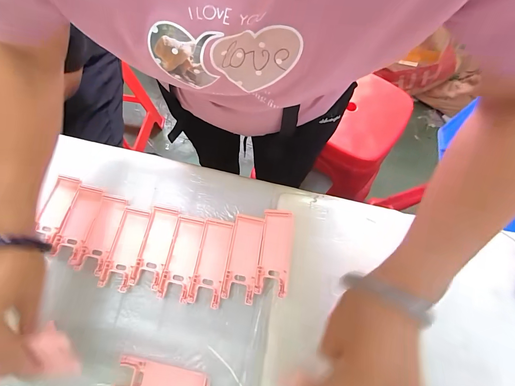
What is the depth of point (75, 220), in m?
0.391
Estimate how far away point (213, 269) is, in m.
0.363
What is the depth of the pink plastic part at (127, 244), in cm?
38.0
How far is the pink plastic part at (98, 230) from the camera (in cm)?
39.2
